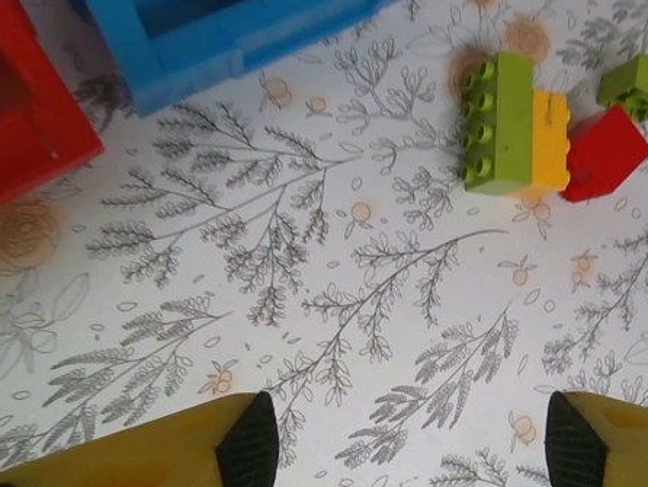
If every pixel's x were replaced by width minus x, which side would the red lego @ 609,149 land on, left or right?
left

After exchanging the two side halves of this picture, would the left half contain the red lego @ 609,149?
yes

